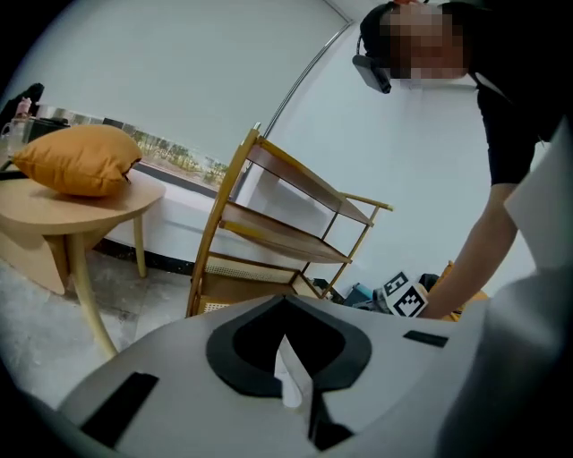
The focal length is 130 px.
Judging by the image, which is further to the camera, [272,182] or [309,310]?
[272,182]

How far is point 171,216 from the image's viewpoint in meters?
0.464

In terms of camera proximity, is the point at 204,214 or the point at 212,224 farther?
the point at 204,214

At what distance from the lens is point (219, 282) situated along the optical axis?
0.632 metres

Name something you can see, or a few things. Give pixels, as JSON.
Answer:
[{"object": "plump orange pillow", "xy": [81, 157]}, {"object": "round pale wooden tabletop", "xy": [62, 207]}]

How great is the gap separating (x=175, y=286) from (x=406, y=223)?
60.85 inches

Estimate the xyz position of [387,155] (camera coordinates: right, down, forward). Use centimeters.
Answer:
(94.8, -68.8, 98.9)

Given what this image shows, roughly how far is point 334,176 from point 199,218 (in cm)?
83.7

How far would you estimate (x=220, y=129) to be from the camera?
596mm

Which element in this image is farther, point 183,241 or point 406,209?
point 406,209

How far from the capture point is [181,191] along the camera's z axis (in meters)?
0.610

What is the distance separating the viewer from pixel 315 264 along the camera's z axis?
1.038m

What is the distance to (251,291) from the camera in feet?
2.265

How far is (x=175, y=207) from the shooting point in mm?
462

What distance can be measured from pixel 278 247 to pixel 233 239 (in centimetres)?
35.8

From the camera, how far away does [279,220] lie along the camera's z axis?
0.725 metres

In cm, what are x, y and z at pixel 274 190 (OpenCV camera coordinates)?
(-5.3, -18.6, 64.3)

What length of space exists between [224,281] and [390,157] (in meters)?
1.690
